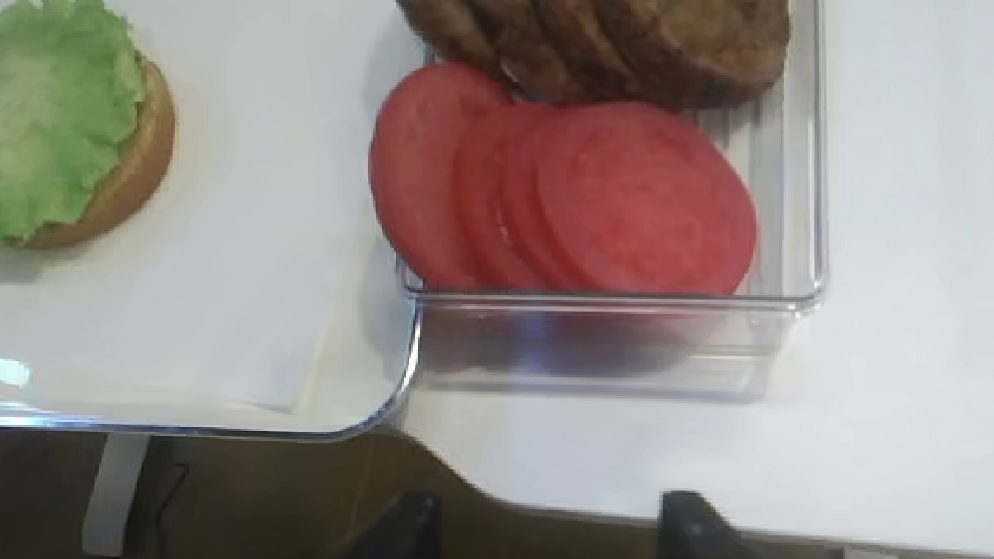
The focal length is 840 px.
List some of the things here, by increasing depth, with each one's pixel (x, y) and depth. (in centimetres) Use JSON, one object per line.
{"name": "red tomato slice", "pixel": [533, 240], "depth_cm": 26.9}
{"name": "red tomato slice", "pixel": [420, 129], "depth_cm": 27.2}
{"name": "red tomato slice", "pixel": [479, 165], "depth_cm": 27.9}
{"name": "red tomato slice", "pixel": [635, 198], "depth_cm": 28.3}
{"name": "bread bun", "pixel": [146, 155], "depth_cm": 34.1}

